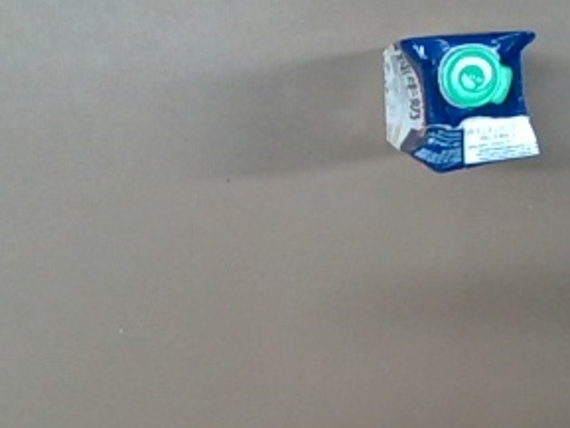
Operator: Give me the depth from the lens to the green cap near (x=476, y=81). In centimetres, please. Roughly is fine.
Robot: The green cap near (x=476, y=81) sits about 40 centimetres away.
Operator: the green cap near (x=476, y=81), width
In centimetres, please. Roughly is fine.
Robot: That'd be about 4 centimetres.
